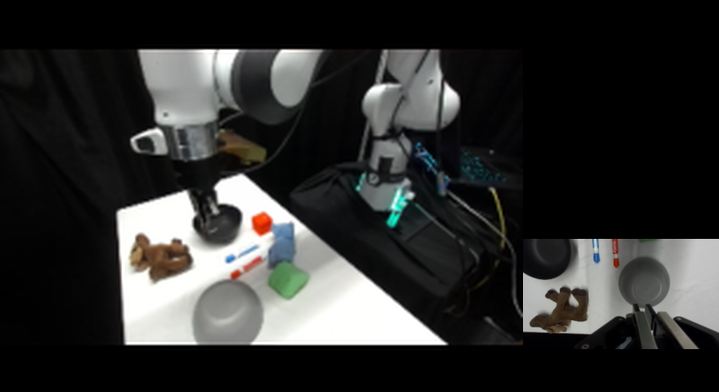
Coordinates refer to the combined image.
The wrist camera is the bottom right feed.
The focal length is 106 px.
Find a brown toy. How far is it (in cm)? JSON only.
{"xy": [563, 310], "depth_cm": 36.4}
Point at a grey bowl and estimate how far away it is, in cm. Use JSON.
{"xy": [645, 281], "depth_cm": 31.3}
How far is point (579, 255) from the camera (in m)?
0.346
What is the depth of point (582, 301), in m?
0.356
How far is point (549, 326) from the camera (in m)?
0.371
